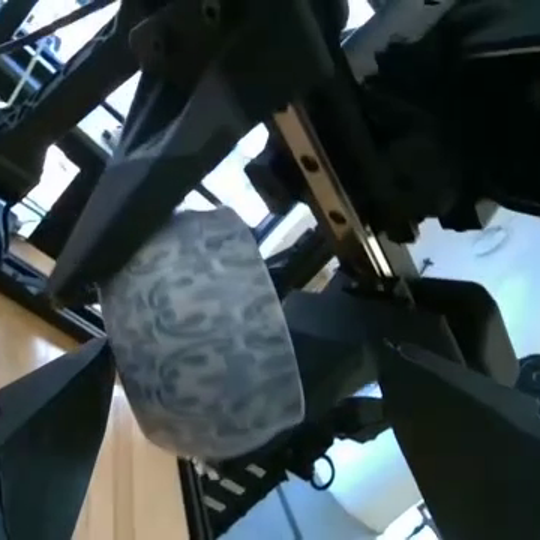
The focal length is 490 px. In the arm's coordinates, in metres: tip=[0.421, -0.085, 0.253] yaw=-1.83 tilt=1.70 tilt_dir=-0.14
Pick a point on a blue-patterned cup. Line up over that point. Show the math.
Blue-patterned cup: pixel (198, 332)
Going straight down, the gripper lands: below the picture
Error right in the picture: about -0.015 m
Error up in the picture: about -0.010 m, ignoring height (the point only appears above the landing spot because of the viewpoint)
Picture right, in the arm's axes = (cos(yaw), sin(yaw)) = (cos(-1.83), sin(-1.83)) = (-0.256, -0.967)
Picture up, in the arm's axes = (-sin(yaw), cos(yaw)) = (0.967, -0.256)
Move = error right * picture right + error up * picture up = -0.015 * (-0.256, -0.967) + (-0.010) * (0.967, -0.256) = (-0.006, 0.017) m
New position = tip + move = (0.421, -0.085) + (-0.006, 0.017) = (0.415, -0.068) m
Distance to move = sqrt((-0.006)^2 + 0.017^2) = 0.018 m
Lined up before moving (within 0.02 m)? 0.018 < 0.02, so yes
